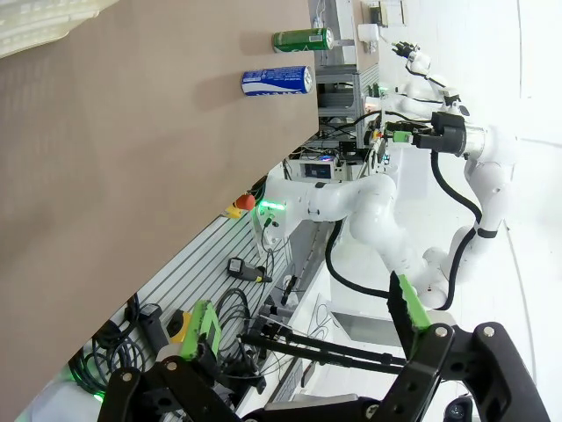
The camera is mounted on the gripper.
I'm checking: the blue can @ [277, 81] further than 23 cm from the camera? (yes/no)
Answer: yes
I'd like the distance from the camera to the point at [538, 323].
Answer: 243 cm
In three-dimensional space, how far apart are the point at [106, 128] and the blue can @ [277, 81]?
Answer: 33 cm
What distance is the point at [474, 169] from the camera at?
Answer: 63 cm
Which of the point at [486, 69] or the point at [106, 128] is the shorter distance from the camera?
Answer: the point at [106, 128]
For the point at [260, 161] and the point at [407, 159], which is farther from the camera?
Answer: the point at [407, 159]
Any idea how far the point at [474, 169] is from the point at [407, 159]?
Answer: 196 cm
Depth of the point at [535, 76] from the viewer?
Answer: 284 cm
